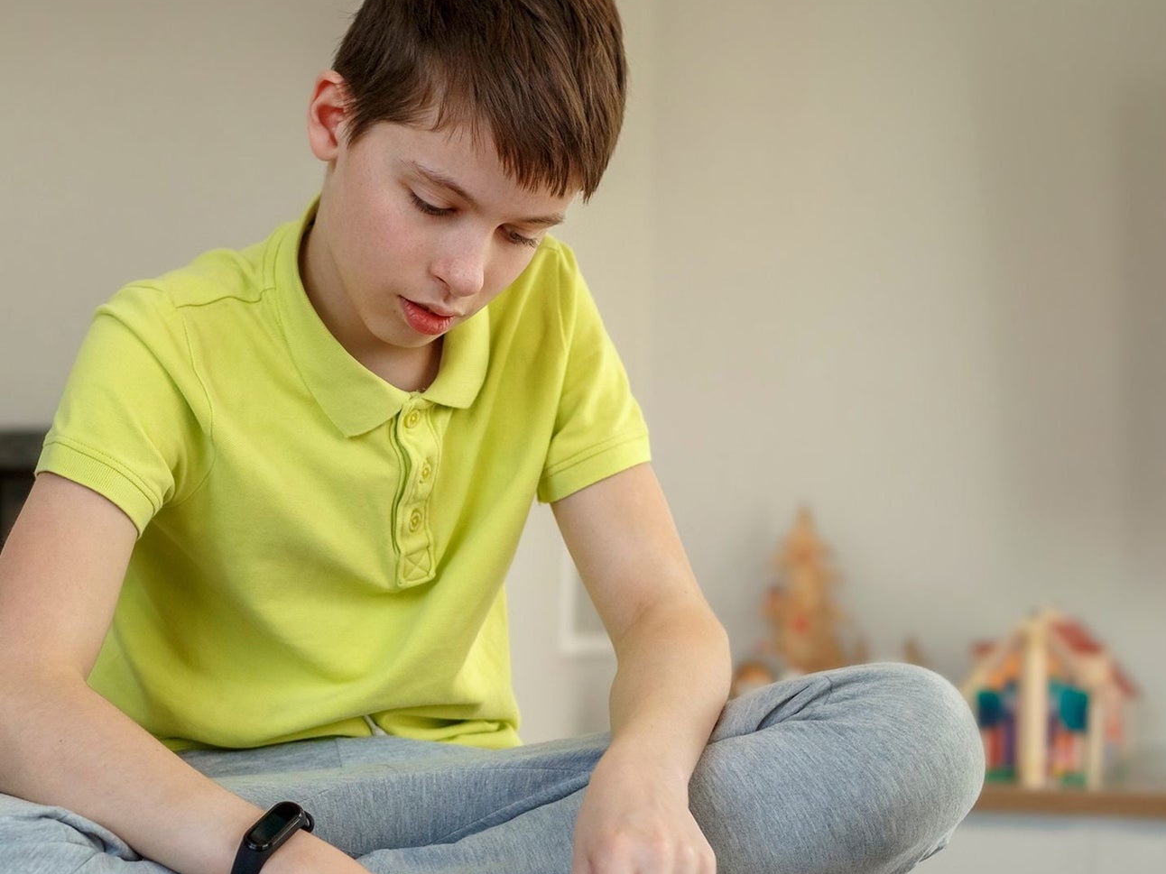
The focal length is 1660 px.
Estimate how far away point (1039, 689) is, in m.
2.66
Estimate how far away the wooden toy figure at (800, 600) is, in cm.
291.4
